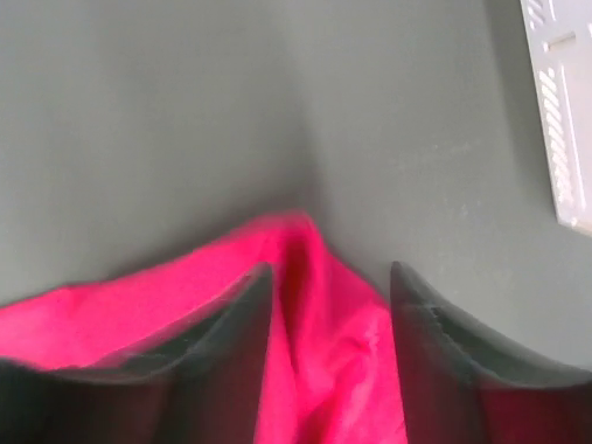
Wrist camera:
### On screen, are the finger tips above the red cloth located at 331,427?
yes

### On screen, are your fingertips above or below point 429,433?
above

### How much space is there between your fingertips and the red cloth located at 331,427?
10.9 cm

